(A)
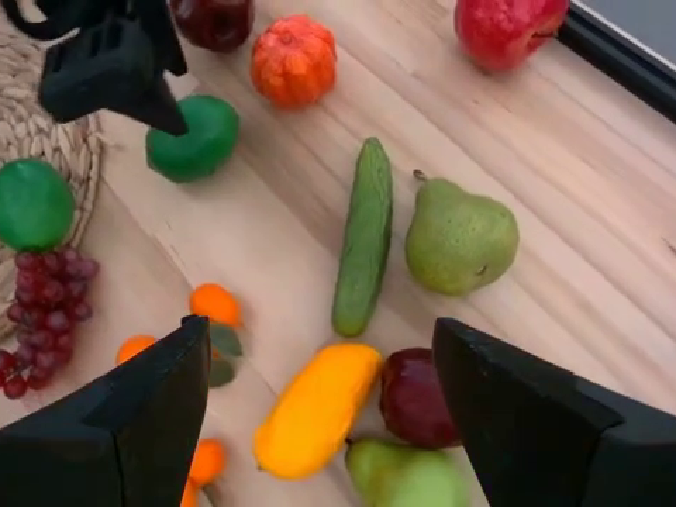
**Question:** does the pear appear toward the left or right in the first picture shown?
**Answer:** Right

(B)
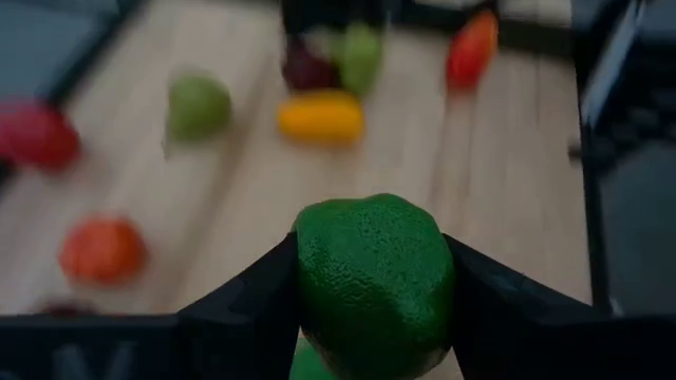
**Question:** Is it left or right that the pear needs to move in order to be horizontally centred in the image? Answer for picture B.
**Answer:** Right

